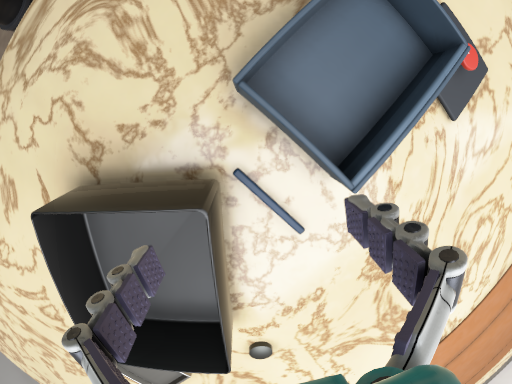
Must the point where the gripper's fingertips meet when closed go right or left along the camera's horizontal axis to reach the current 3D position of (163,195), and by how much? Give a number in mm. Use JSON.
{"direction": "left", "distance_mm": 120}

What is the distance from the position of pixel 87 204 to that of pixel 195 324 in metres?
0.345

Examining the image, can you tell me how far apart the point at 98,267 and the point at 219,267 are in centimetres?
29.9

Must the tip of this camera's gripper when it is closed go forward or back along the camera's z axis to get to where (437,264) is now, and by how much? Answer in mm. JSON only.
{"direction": "back", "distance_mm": 79}

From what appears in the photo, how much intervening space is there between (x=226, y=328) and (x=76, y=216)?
0.334 metres

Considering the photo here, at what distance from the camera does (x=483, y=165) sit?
16.78 inches

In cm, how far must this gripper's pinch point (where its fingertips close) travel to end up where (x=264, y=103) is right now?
17.2

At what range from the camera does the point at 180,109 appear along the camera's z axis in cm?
37.8

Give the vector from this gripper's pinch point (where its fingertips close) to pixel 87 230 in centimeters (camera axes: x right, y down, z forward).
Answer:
(-32.6, 4.8, 27.8)

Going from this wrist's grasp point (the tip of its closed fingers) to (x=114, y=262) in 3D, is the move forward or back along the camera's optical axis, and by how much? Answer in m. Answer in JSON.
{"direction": "forward", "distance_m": 0.303}

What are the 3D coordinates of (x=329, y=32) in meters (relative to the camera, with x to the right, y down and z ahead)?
(0.109, -0.237, 0.321)

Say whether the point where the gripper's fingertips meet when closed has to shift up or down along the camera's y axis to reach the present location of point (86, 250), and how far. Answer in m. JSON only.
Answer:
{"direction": "down", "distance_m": 0.086}

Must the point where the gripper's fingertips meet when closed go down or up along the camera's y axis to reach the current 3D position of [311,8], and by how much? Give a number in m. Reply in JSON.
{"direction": "up", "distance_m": 0.236}

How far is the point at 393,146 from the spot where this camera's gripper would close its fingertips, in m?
0.238

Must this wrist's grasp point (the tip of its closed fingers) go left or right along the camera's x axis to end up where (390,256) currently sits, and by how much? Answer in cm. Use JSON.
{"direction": "right", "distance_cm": 6.3}

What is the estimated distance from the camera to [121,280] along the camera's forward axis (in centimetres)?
11.1

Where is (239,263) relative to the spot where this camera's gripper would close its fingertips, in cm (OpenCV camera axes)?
(-2.7, 10.5, 31.5)

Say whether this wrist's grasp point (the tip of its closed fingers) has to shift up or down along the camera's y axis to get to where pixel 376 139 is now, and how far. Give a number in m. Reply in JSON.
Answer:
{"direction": "up", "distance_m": 0.100}

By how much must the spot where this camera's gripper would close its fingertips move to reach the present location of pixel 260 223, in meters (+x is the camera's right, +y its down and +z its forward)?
(0.012, 0.026, 0.293)

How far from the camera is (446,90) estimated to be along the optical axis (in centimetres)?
36.2
